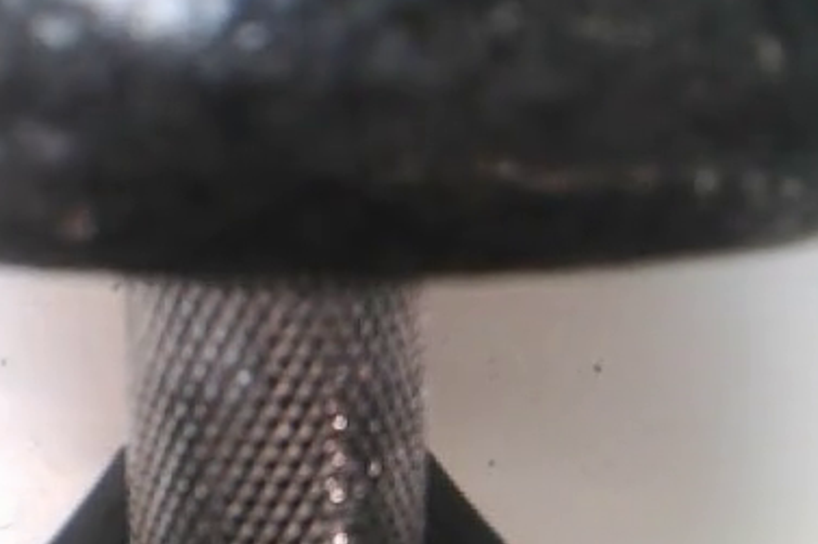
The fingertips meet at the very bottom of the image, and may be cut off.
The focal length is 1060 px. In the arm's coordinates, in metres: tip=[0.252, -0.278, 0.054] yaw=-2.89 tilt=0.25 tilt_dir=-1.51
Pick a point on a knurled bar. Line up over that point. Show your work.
Knurled bar: at (274, 415)
Spot straight below the gripper: (271, 520)
Offset right in the image ≈ -0.002 m
Offset up in the image ≈ 0.023 m
Image right, in the arm's axes = (cos(yaw), sin(yaw)) = (cos(-2.89), sin(-2.89)) = (-0.969, -0.249)
Image up, in the arm's axes = (-sin(yaw), cos(yaw)) = (0.249, -0.969)
Move = offset right × image right + offset up × image up = -0.002 × (-0.969, -0.249) + 0.023 × (0.249, -0.969) = (0.008, -0.022) m
New position = tip + move = (0.252, -0.278) + (0.008, -0.022) = (0.260, -0.300) m
Distance to move = √(0.008² + (-0.022)²) = 0.023 m
Lined up before moving (within 0.02 m)? 0.023 ≥ 0.02, so no
